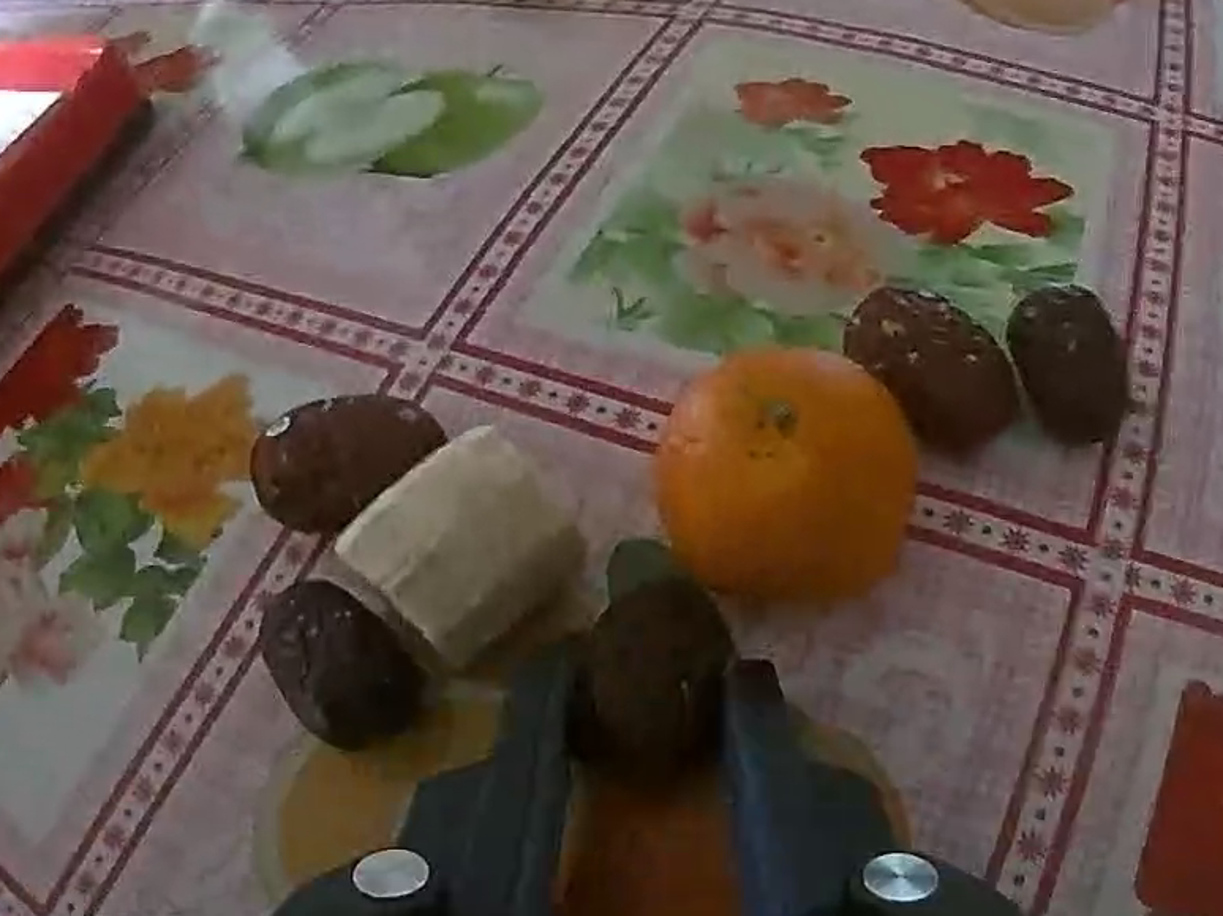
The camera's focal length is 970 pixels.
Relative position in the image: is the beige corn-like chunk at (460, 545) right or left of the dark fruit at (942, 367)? Left
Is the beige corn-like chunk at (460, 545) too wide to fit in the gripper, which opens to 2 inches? No
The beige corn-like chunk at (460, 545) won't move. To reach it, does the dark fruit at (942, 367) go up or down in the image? Down
